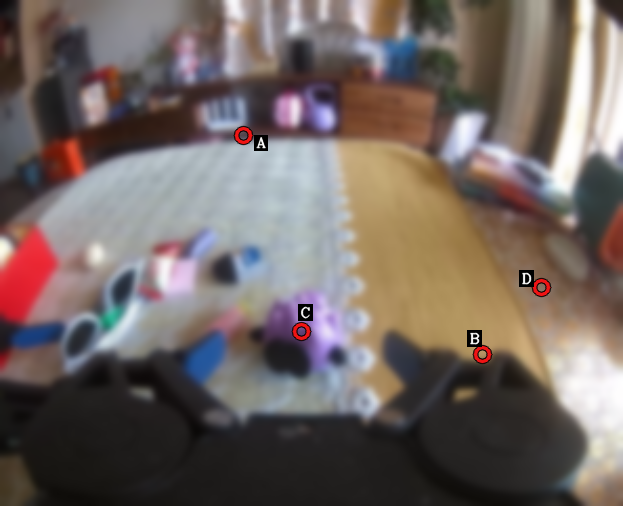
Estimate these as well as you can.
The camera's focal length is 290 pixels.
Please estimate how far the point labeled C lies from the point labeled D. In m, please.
0.277 metres
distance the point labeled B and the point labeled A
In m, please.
1.671 metres
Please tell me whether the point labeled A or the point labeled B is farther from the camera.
The point labeled A
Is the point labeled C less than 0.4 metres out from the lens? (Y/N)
Y
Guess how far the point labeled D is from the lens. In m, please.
0.245 metres
